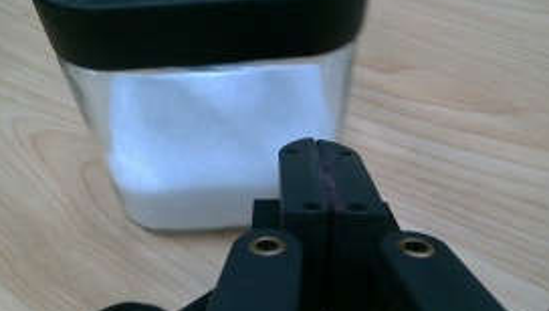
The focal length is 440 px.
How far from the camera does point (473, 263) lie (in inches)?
5.34

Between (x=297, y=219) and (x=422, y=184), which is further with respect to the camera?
(x=422, y=184)

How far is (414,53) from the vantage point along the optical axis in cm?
21.4

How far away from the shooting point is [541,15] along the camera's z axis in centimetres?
24.0

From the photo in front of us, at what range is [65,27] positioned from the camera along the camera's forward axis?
0.085 meters

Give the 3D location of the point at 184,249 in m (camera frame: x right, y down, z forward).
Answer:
(-0.028, 0.030, 0.139)

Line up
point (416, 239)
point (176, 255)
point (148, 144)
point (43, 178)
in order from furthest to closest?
point (43, 178) → point (176, 255) → point (148, 144) → point (416, 239)

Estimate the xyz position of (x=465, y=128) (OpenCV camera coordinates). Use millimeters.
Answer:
(78, -11, 178)

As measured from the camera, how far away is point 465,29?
0.230m

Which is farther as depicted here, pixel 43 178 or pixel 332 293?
pixel 43 178

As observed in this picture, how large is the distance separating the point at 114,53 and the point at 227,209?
5.6cm

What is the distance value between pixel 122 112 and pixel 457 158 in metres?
0.123

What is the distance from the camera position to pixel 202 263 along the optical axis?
136 millimetres

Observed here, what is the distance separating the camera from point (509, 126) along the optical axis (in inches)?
7.02

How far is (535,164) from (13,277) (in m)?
0.184

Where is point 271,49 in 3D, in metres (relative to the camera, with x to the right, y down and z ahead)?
(-0.001, -0.022, 0.092)

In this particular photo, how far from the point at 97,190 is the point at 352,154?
0.099 meters

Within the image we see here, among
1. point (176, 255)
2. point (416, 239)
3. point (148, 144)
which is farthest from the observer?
point (176, 255)

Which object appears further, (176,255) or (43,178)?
(43,178)

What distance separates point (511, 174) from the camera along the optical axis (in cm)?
16.1

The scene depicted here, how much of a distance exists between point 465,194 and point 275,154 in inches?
3.33

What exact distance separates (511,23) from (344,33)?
0.606 ft

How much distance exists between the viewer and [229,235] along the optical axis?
0.462 feet
